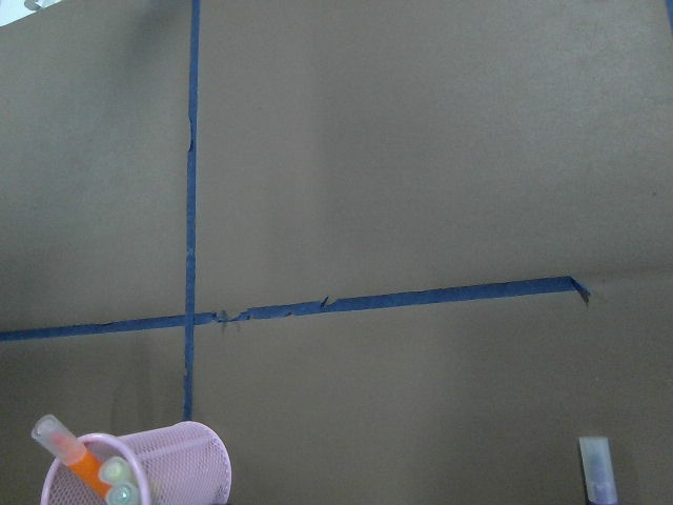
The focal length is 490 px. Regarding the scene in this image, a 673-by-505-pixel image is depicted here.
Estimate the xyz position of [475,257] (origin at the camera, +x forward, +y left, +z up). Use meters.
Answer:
(0.345, -0.098, -0.004)

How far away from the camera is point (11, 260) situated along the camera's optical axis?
52.7 cm

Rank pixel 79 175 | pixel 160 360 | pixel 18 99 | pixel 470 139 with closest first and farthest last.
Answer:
1. pixel 470 139
2. pixel 160 360
3. pixel 79 175
4. pixel 18 99

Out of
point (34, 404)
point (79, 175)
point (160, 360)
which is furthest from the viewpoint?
point (79, 175)

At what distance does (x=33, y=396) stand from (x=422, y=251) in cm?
40.5

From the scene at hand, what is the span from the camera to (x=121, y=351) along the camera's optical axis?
445 millimetres

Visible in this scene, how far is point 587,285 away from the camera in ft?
1.03

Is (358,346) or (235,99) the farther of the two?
(235,99)

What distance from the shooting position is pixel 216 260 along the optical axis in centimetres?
42.7

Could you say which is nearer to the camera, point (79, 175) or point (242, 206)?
point (242, 206)

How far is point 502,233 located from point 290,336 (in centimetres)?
17.8

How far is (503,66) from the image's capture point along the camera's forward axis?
365 mm

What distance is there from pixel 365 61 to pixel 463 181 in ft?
0.45

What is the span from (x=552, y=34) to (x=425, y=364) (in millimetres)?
258

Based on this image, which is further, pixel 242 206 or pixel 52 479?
pixel 242 206

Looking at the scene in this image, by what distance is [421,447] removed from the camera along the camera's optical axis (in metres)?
0.33

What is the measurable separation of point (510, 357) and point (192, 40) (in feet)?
1.37

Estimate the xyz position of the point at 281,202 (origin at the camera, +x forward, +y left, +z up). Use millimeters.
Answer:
(414, 48, 41)

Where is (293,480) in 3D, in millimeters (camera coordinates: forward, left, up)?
(362, 33, -171)

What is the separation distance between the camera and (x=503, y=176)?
34.9 centimetres

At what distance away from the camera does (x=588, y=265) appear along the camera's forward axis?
1.041 feet

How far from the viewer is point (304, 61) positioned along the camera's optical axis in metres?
0.43

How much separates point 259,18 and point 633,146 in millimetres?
341
